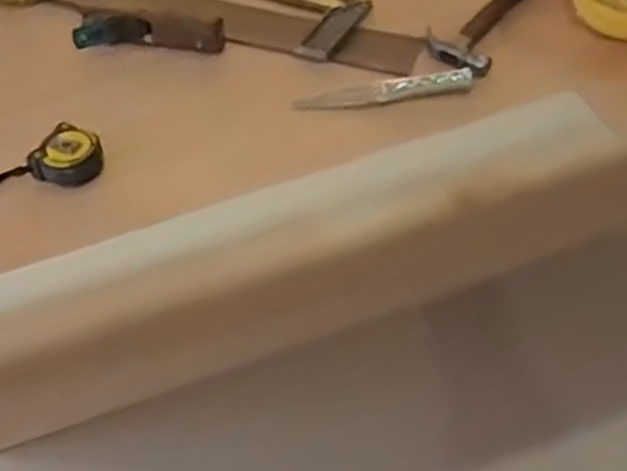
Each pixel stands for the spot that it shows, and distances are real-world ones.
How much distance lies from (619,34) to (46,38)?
691 millimetres

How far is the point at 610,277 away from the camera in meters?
0.810

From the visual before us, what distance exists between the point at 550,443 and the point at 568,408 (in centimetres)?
3.5

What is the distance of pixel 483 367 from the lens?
782mm

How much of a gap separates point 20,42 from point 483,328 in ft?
2.191

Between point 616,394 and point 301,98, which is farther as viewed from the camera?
point 301,98

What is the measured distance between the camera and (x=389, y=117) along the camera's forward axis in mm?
1011

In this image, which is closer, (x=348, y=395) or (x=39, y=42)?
(x=348, y=395)

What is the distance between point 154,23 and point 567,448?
67.0 centimetres

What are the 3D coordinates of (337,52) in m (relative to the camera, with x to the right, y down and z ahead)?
(0.029, -0.220, 1.050)

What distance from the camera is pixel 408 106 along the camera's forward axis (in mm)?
1007

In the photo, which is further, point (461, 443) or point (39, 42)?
point (39, 42)

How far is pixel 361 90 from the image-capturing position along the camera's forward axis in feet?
3.331

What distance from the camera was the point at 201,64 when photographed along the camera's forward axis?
41.03 inches

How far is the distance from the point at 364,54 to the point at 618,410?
51.2 centimetres

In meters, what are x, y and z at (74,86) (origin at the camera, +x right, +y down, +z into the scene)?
(-0.279, -0.174, 1.002)

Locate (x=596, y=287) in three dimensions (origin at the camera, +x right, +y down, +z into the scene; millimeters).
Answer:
(259, 47, 809)

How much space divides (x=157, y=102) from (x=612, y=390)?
57.9 centimetres

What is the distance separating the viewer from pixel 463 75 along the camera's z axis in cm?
99.3

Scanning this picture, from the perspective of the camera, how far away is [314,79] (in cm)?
103.2

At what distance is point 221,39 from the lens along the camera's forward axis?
1048 millimetres
